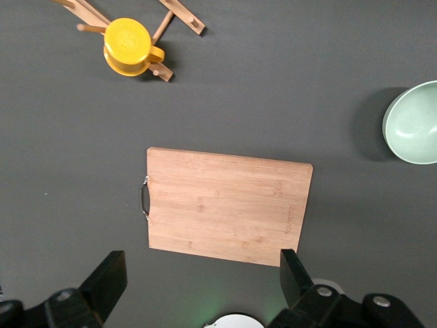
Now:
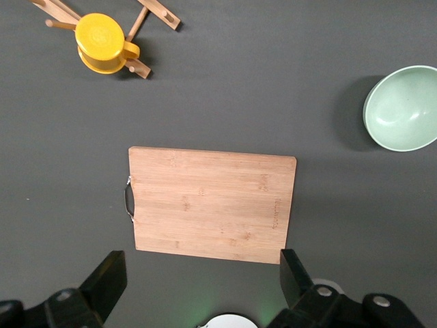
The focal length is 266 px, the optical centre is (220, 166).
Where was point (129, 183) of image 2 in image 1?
[146, 183]
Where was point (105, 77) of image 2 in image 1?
[127, 78]
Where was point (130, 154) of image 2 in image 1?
[149, 154]
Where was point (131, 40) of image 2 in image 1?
[155, 43]
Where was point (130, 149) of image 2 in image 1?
[148, 149]
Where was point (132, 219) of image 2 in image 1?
[147, 217]
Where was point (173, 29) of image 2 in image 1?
[197, 33]
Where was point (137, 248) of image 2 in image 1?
[150, 246]
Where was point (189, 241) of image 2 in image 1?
[202, 242]
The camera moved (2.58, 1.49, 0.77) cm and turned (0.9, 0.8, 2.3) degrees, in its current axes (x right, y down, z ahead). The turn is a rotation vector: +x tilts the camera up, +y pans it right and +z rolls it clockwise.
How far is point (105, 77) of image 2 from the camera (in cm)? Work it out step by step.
Same point in image 1: (127, 78)
Lens distortion: small
With the camera's turn undone = (127, 78) rotated by (-0.9, -0.8, -2.3) degrees = (120, 86)
Disparity in x = 120 − 105 = 15 px
Pixels from centre = 120 − 220 = -100 px
Depth = (focal length × move right − pixels from centre × move ahead) / disparity = (266 × 2.58 − (-100) × 0.77) / 15 = (686.28 − (-77)) / 15 = 763.28 / 15 = 50.9 cm
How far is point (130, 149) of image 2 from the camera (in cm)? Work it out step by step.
Same point in image 1: (148, 149)
Lens distortion: small
With the camera's turn undone = (148, 149) rotated by (-0.9, -0.8, -2.3) degrees = (144, 156)
Disparity in x = 144 − 130 = 14 px
Pixels from centre = 144 − 220 = -76 px
Depth = (focal length × move right − pixels from centre × move ahead) / disparity = (266 × 2.58 − (-76) × 0.77) / 14 = (686.28 − (-58.52)) / 14 = 744.8 / 14 = 53.2 cm
